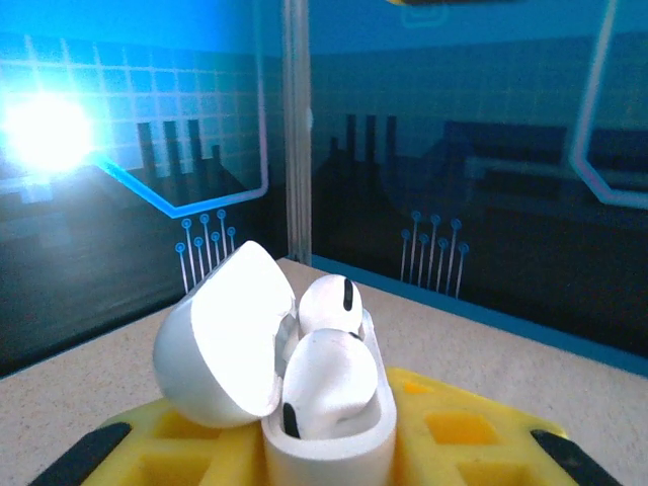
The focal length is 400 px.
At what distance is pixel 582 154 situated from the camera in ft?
1.718

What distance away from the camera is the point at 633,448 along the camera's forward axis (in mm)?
391

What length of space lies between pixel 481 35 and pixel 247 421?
0.645 m

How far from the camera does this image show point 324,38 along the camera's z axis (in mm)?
725

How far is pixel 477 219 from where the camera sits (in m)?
0.638

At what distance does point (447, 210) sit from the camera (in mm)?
667

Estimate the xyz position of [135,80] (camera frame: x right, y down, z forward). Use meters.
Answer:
(-0.274, -0.235, 0.566)

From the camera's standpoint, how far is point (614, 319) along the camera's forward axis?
549mm

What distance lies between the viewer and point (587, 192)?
0.531 metres

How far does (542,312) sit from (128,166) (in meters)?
0.671

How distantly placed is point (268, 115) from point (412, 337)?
0.492 meters

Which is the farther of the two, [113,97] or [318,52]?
[318,52]

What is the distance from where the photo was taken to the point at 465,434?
2.53 inches

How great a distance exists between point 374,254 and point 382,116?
265mm

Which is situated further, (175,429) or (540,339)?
(540,339)

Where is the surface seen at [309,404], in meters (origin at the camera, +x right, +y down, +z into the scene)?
(-0.002, 0.025, 0.062)

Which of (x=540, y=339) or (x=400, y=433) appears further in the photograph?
(x=540, y=339)

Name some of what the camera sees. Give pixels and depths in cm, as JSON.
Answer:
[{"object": "white charging case", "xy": [329, 451], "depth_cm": 5.4}]
